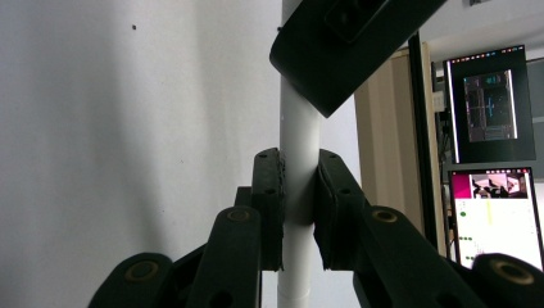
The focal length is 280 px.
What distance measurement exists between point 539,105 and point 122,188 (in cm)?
224.9

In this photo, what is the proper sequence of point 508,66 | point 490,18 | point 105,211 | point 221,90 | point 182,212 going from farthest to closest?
point 508,66 > point 490,18 > point 221,90 > point 182,212 > point 105,211

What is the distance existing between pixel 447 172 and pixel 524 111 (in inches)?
18.91

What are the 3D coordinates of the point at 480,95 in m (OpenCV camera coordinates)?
(1.171, -0.325, 1.550)

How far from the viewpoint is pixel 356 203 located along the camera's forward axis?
0.239 feet

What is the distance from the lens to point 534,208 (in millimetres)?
1379

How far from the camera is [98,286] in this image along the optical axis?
0.104 metres

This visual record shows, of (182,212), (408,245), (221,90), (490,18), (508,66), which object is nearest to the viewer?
(408,245)

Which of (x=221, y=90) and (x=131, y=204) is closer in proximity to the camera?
(x=131, y=204)

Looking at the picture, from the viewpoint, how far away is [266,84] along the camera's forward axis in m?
0.226

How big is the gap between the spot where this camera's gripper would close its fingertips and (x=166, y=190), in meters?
0.064

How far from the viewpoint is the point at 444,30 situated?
4.529ft

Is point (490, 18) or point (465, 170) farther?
point (465, 170)

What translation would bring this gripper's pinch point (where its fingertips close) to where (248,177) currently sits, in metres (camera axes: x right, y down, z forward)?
(-0.025, 0.010, 0.082)

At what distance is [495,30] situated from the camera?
1.337 meters

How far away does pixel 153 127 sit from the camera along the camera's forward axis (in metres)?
0.131

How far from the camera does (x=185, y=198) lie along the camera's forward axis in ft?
0.473

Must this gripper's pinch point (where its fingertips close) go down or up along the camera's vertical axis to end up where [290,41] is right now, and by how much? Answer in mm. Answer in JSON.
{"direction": "up", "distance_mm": 29}

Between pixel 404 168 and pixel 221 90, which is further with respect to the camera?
pixel 404 168

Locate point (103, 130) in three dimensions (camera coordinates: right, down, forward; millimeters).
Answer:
(-67, -9, 110)

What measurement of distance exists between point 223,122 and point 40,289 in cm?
11.6

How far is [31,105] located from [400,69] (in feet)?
4.995

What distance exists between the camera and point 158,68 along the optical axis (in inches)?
5.35

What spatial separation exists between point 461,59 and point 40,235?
1983 mm

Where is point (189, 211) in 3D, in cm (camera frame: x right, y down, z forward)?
(-4.3, 3.0, 14.6)

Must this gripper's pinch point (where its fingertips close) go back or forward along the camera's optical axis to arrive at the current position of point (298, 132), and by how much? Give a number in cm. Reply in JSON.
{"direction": "back", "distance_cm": 3.1}

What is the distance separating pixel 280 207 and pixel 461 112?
189.1 centimetres
